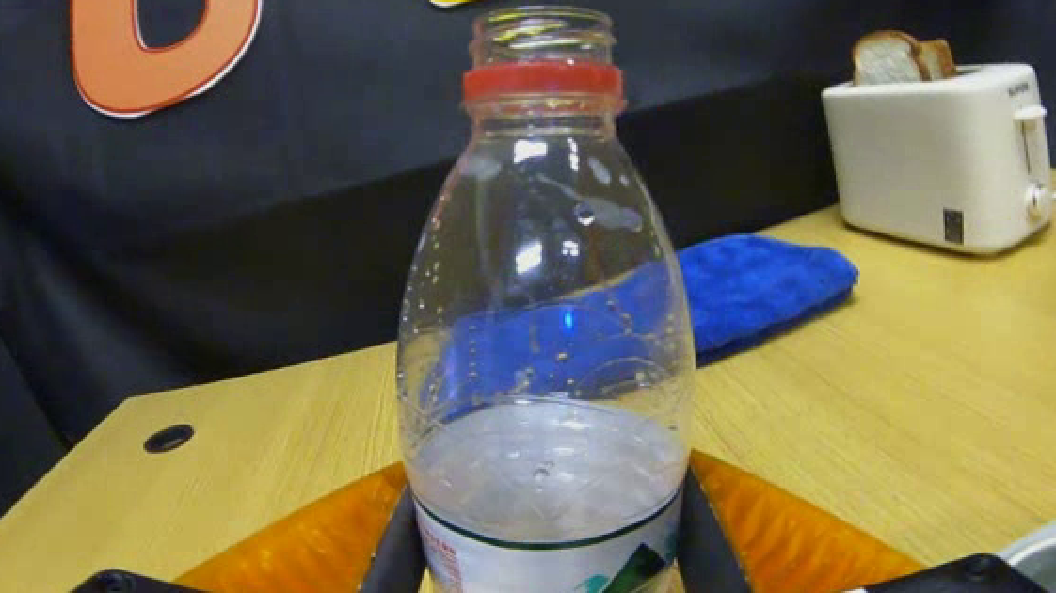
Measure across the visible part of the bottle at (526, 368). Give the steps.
True size ≈ 5.3 cm
Edges: (396, 359), (689, 380)
Size in pixels = sqrt((689 - 396)^2 + (380 - 359)^2) = 294 px
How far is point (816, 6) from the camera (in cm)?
55.5
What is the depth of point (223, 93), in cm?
51.7
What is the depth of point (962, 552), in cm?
15.3
